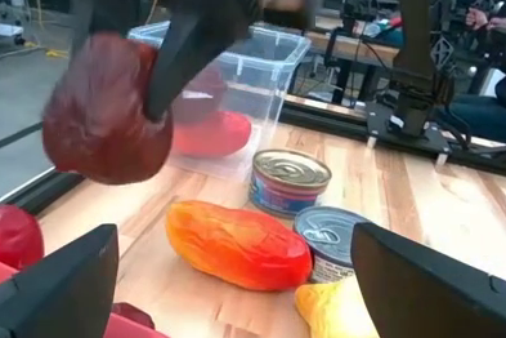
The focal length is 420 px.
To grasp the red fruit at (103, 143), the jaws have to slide left.
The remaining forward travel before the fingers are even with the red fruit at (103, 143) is 4 in.
